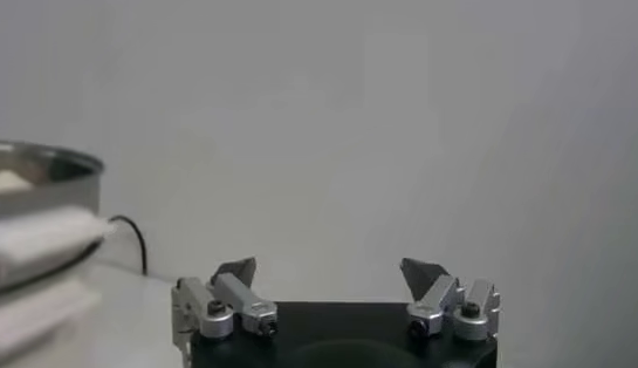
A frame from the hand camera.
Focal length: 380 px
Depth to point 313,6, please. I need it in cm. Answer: 50.7 cm
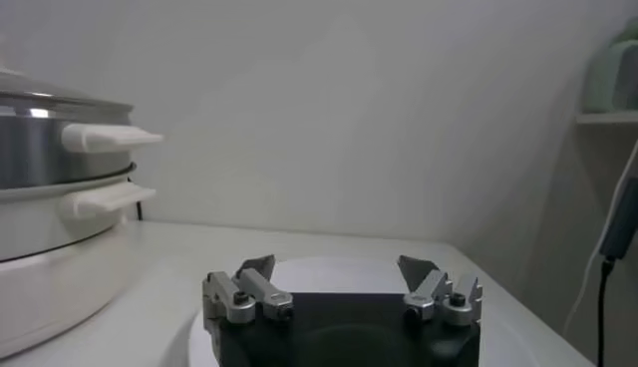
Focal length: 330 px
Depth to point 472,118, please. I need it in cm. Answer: 63.0 cm
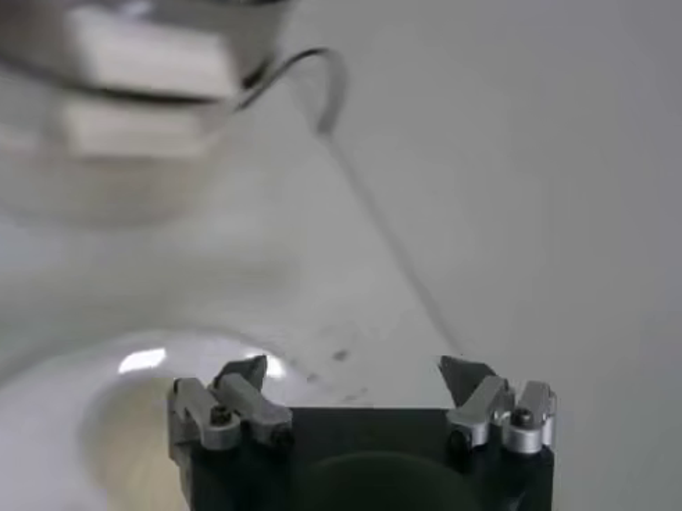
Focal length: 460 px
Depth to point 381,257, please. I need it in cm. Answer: 48.4 cm
